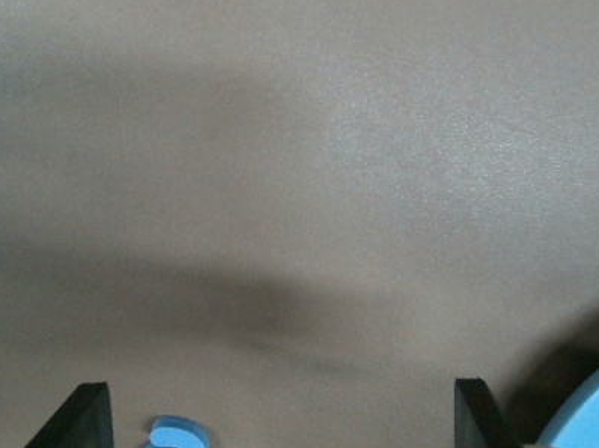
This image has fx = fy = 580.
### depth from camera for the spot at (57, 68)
19.6 cm

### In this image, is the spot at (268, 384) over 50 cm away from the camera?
no

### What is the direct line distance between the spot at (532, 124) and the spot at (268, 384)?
13.7 cm

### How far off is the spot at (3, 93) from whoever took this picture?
19.6 cm

